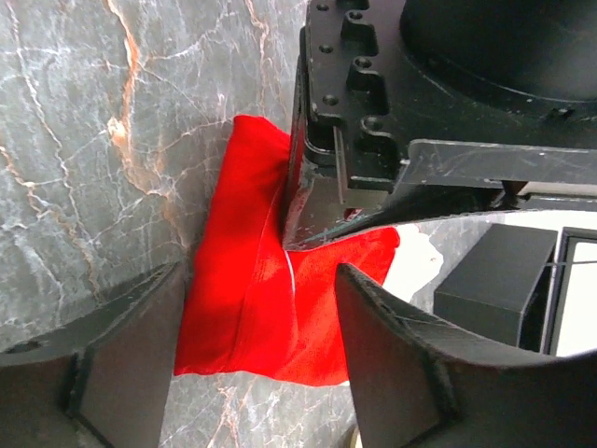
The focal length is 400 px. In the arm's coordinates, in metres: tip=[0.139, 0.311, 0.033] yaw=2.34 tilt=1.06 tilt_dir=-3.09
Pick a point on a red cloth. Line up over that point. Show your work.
Red cloth: pixel (259, 321)
Spot straight below the gripper: (248, 268)
Offset right in the image ≈ 0.005 m
Offset up in the image ≈ -0.023 m
Image right, in the arm's axes = (cos(yaw), sin(yaw)) = (cos(2.34), sin(2.34)) = (-0.696, 0.718)
Image up, in the arm's axes = (-sin(yaw), cos(yaw)) = (-0.718, -0.696)
Move = offset right * image right + offset up * image up = 0.005 * (-0.696, 0.718) + (-0.023) * (-0.718, -0.696) = (0.013, 0.020) m
Goal = tip + move = (0.139, 0.311) + (0.013, 0.020) = (0.152, 0.331) m
Length of the move = sqrt(0.013^2 + 0.020^2) = 0.024 m
Lined up already (within 0.02 m)? 0.024 >= 0.02, so no
